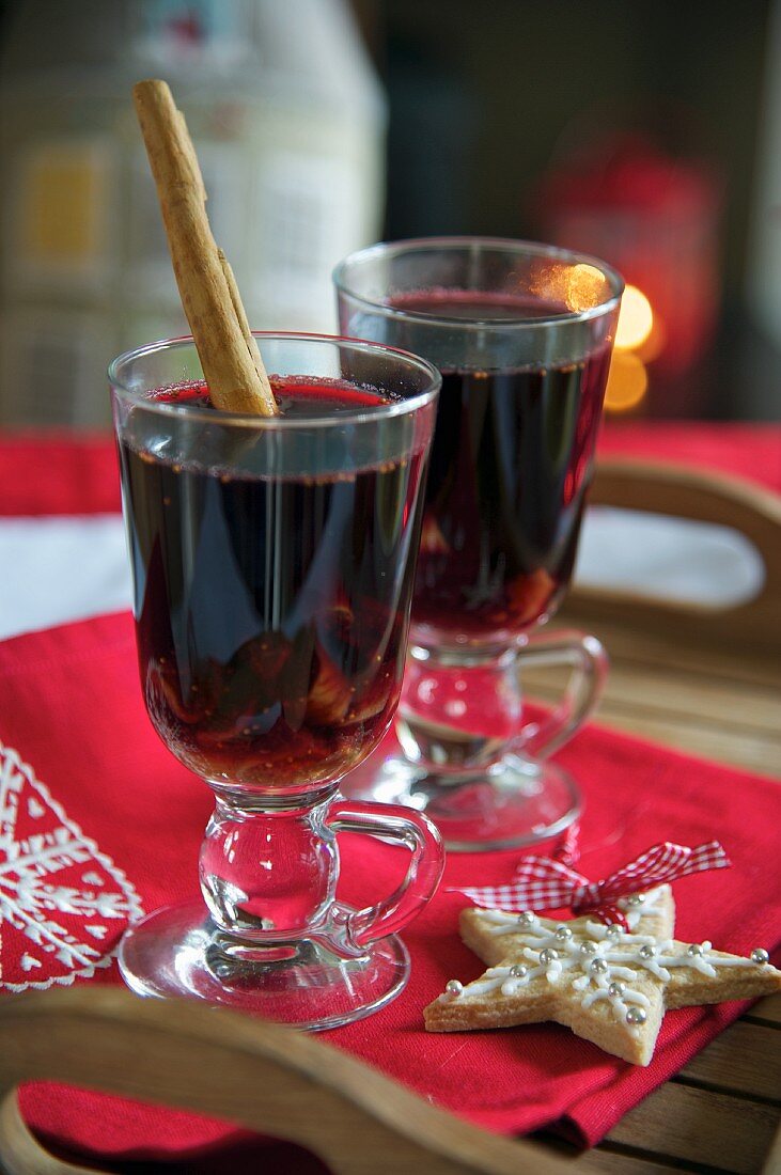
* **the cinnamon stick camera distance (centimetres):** 48.2
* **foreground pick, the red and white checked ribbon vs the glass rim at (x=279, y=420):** glass rim
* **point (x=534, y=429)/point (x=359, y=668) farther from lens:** point (x=534, y=429)
